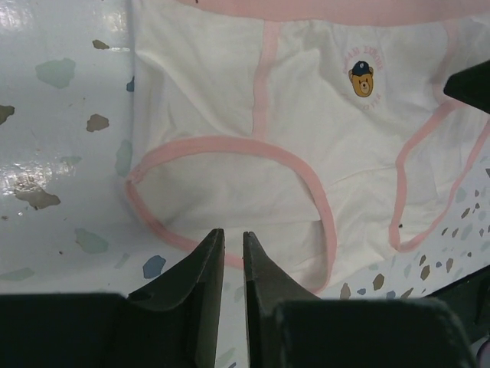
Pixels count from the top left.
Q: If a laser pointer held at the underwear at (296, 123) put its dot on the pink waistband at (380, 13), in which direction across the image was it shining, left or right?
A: right
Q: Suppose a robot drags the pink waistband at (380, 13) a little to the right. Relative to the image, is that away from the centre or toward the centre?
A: away from the centre
